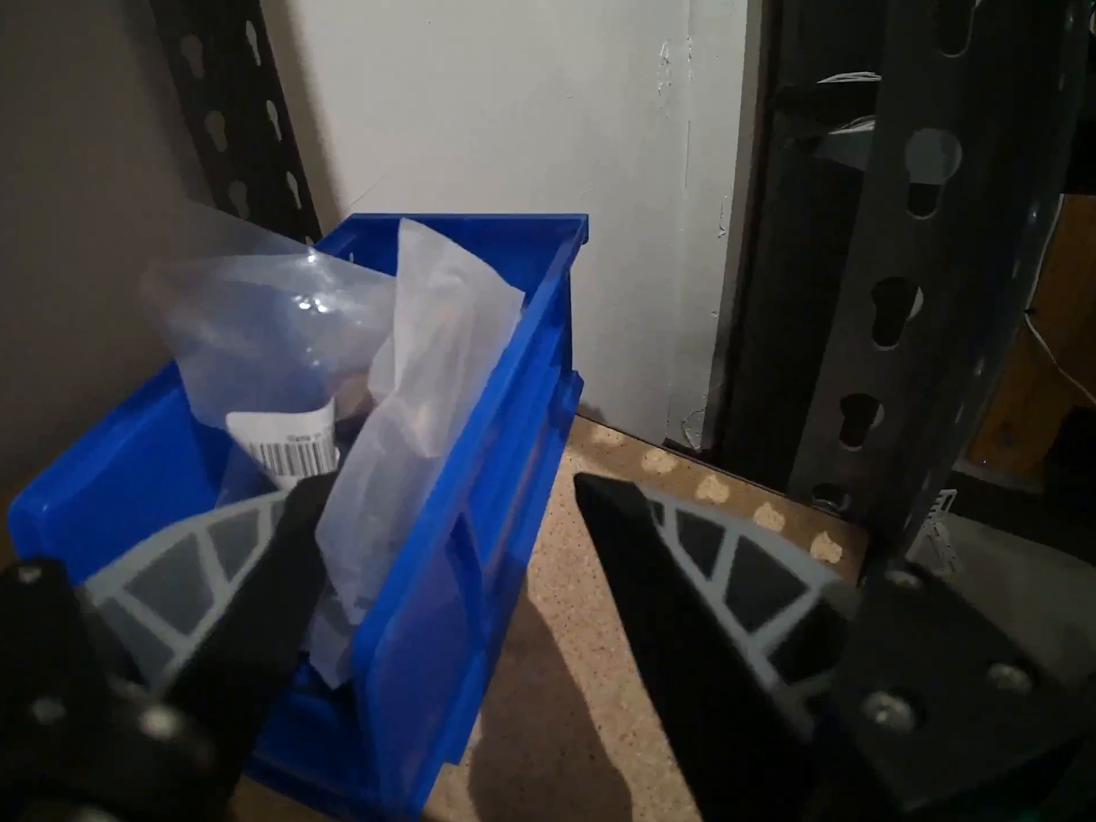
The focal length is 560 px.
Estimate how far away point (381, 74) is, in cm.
36.6
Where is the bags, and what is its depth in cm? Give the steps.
Position in the image: (415, 373)
Endpoints: (350, 679), (466, 250)
Apparent span = sqrt((466 - 350)^2 + (679 - 250)^2) = 444 px
Real span ≈ 9.4 cm
Distance = focal length * real span / apparent span = 560 * 9.4 / 444 = 11.9 cm
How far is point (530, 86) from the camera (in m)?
0.49
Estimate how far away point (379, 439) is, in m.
0.11
